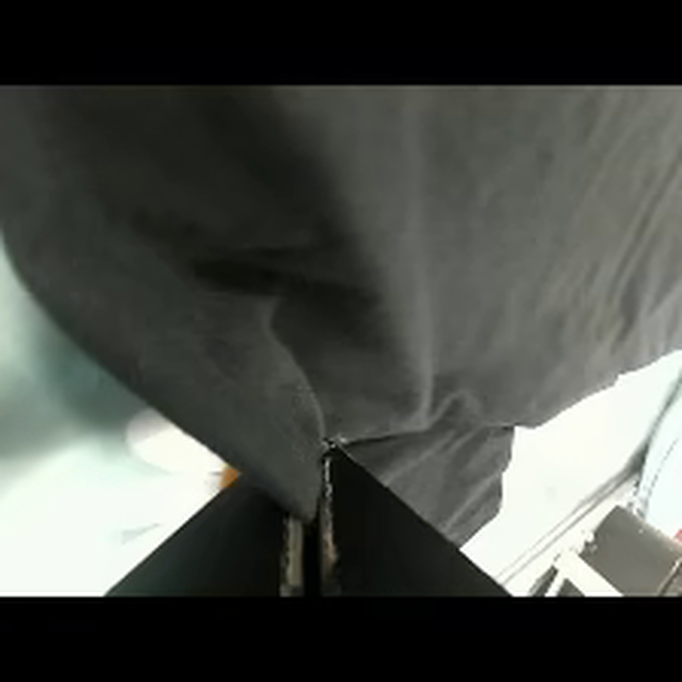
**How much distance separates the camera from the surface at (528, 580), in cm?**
Estimated at 57.9 centimeters.

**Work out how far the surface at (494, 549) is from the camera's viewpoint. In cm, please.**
About 46.8 centimeters.

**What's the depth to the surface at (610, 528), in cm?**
It's 66.2 centimeters away.

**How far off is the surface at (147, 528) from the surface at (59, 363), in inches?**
It comes to 2.3 inches.

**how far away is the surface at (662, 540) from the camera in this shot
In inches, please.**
25.2 inches from the camera.

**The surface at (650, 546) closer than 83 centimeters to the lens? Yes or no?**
yes

